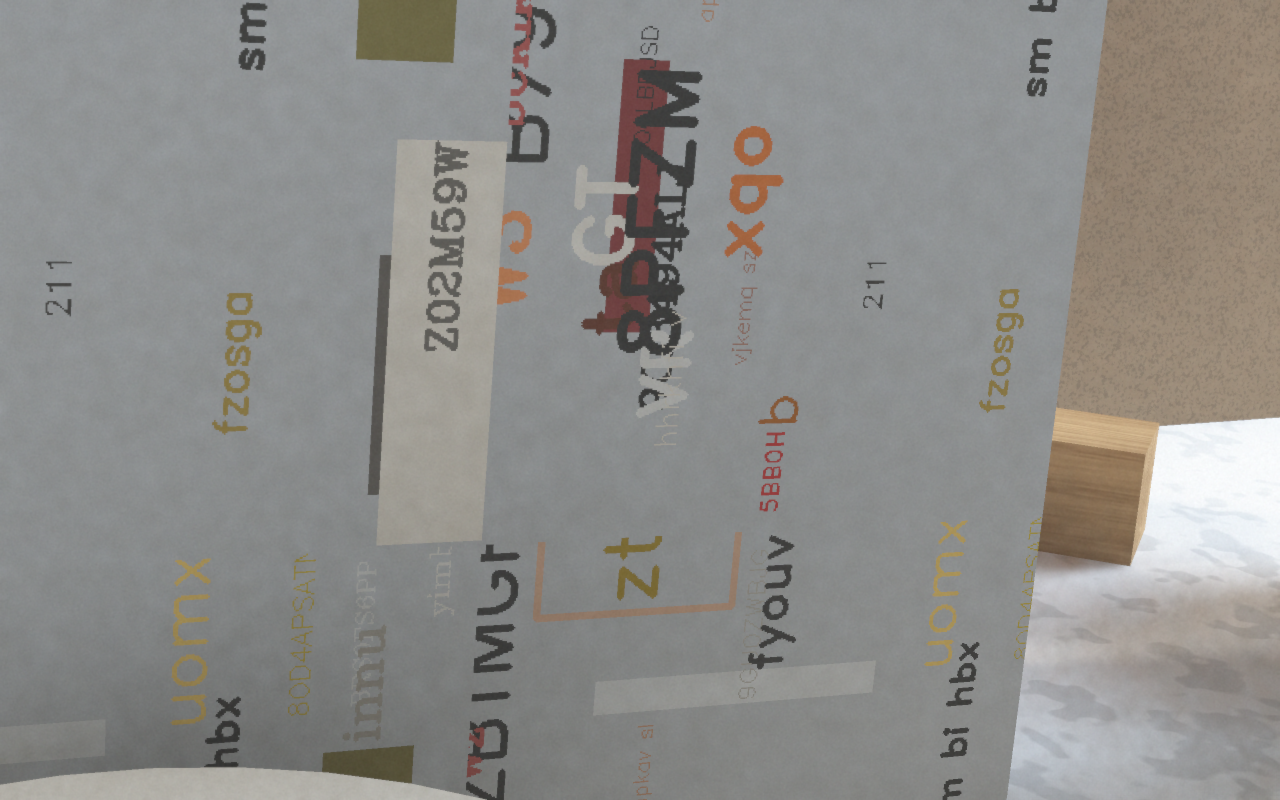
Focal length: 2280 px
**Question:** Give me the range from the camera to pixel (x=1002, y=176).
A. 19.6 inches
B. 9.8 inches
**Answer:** B

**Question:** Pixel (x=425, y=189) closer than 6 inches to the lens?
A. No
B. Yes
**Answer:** A

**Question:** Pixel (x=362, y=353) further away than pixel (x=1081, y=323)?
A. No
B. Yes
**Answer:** A

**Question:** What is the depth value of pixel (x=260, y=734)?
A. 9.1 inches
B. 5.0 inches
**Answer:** A

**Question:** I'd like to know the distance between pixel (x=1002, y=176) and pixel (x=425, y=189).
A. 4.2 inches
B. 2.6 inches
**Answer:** B

